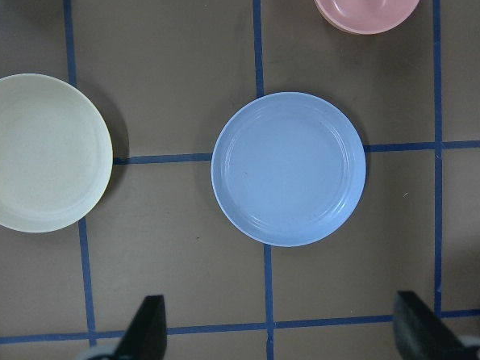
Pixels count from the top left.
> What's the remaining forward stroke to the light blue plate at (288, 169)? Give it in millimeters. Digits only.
346
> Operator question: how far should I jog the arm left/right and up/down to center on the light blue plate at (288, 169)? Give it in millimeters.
right 39, up 15
